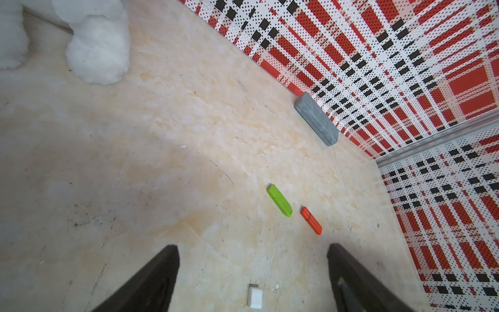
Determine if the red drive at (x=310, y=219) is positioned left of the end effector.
no
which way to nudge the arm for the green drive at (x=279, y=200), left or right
Right, that's it.
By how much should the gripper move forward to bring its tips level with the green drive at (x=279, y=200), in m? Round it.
Close to 0.18 meters.
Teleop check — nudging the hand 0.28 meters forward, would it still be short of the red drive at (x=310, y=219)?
no
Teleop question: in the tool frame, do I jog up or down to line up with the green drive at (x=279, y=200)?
Move the gripper down.
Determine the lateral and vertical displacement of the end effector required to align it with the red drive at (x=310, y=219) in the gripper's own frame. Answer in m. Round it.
You'd move 0.11 meters right and 0.17 meters down.
